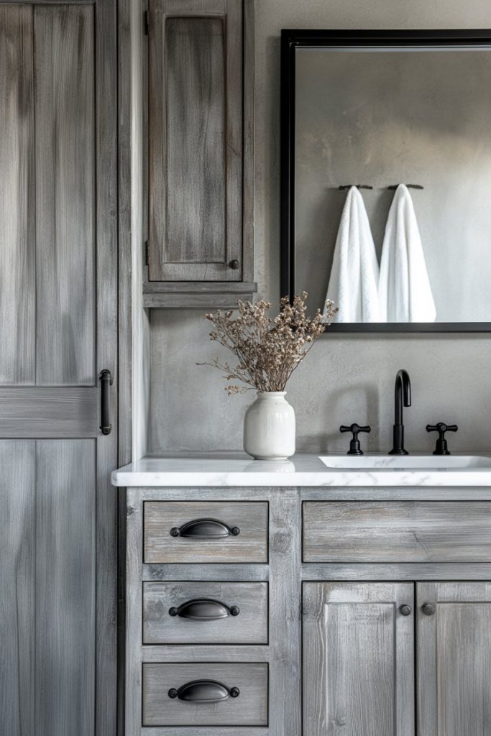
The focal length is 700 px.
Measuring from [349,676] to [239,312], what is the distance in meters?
1.00

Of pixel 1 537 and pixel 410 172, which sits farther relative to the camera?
pixel 410 172

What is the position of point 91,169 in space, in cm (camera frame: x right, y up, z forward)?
(-39, 50, 177)

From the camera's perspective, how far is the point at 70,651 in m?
1.71

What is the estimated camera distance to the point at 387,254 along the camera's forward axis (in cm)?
213

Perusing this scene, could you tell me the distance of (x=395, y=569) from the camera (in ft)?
5.18

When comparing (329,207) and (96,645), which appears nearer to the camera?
(96,645)

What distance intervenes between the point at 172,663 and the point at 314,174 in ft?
4.75

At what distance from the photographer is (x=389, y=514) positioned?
5.21ft

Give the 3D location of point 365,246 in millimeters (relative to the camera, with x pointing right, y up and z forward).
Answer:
(367, 372, 2133)

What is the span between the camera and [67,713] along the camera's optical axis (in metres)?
1.71

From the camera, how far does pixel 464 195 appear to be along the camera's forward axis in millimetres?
2146

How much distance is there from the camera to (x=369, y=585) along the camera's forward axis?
1575mm

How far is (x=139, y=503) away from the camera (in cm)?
159

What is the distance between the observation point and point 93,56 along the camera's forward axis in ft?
5.79

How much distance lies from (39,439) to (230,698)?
2.50ft

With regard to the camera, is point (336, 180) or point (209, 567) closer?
point (209, 567)

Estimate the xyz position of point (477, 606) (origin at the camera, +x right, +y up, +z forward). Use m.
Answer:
(0.53, -0.54, 1.58)

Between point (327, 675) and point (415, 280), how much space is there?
1162 millimetres

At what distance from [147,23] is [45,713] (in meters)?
1.85

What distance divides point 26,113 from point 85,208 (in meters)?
0.28
